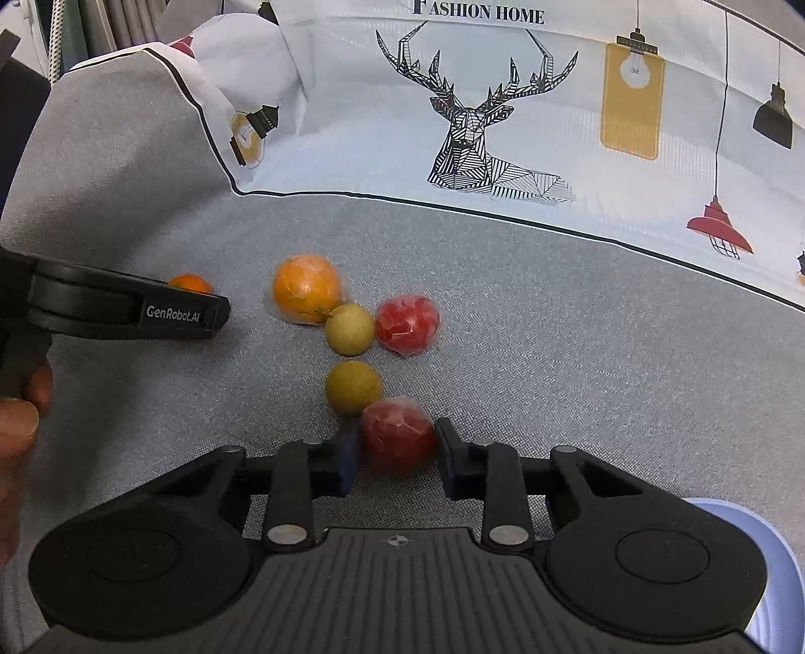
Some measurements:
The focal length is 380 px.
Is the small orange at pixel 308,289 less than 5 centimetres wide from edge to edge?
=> Yes
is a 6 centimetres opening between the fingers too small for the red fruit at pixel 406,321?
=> No
